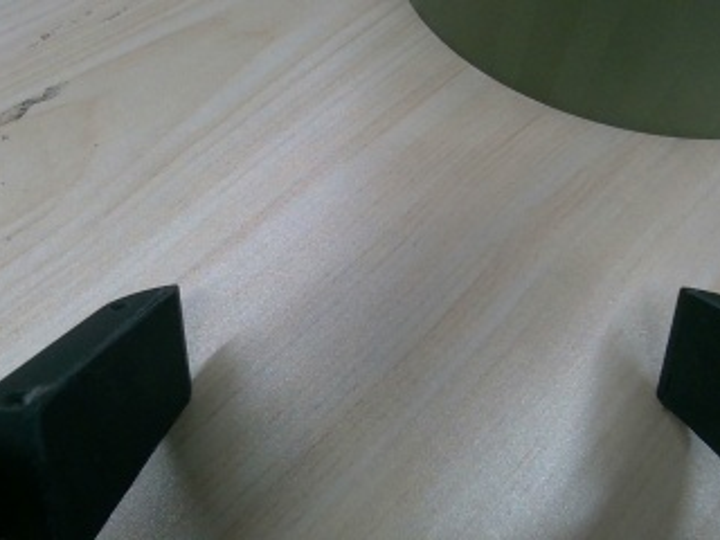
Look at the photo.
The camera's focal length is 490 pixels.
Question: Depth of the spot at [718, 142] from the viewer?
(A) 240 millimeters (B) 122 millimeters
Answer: B

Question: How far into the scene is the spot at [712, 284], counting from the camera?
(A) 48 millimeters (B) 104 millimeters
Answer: B

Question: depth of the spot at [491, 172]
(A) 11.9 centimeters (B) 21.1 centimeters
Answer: A

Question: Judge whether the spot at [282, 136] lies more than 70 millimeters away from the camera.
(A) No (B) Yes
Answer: B

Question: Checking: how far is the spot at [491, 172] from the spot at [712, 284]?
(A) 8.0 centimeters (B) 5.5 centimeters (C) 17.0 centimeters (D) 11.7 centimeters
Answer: B

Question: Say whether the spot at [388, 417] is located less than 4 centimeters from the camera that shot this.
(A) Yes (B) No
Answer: B

